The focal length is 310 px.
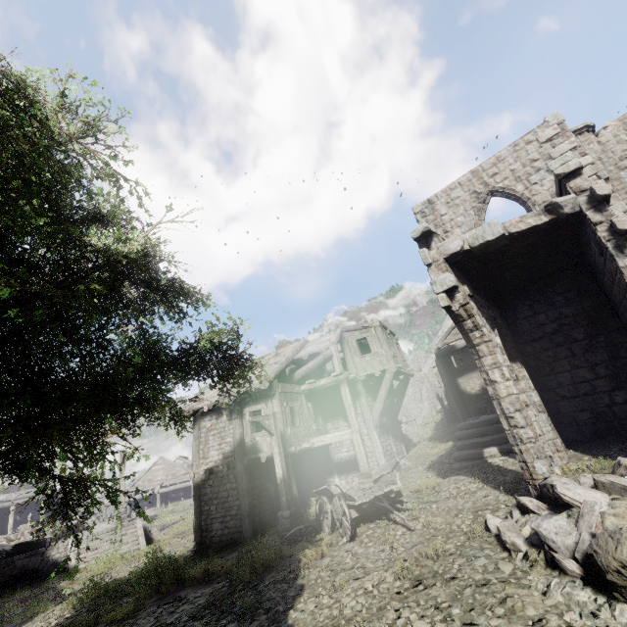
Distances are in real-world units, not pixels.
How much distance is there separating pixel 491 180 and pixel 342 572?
46.6 ft

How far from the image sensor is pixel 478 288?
9.99 m

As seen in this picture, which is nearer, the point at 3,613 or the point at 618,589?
the point at 618,589

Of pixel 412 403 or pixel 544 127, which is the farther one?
pixel 412 403

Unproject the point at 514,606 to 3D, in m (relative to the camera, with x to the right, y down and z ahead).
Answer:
(2.74, 3.99, 4.26)

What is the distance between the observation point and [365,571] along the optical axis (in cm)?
662

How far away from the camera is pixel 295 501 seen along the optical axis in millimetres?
12750

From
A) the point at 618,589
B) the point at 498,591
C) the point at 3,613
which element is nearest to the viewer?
the point at 618,589

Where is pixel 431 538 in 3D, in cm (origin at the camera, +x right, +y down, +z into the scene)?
(267, 508, 709)

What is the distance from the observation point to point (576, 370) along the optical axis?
1020 centimetres

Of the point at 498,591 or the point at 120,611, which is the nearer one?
the point at 498,591

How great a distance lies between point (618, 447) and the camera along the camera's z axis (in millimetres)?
8094

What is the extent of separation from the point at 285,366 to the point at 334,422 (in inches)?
184

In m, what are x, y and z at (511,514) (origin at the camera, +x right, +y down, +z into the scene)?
(4.13, 4.19, 6.53)

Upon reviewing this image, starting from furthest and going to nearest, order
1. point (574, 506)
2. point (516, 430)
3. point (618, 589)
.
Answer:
point (516, 430) > point (574, 506) > point (618, 589)

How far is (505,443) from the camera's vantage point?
475 inches

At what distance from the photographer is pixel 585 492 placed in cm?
517

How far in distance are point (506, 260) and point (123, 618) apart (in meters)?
14.3

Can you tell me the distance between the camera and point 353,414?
15234 mm

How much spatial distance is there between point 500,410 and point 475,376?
16581 mm

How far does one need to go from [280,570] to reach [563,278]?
12.6 meters

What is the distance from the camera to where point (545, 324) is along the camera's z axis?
10914 millimetres

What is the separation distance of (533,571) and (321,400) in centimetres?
1403
